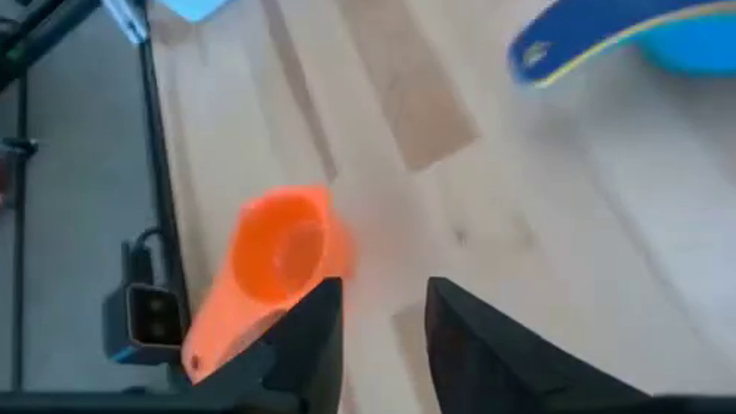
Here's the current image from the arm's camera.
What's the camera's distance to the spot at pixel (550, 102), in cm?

27.6

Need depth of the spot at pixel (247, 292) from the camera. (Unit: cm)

27.4

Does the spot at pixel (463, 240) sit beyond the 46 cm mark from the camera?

No.

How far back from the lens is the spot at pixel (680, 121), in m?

0.245

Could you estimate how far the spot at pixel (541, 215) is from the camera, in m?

0.257

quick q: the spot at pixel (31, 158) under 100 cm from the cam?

No.

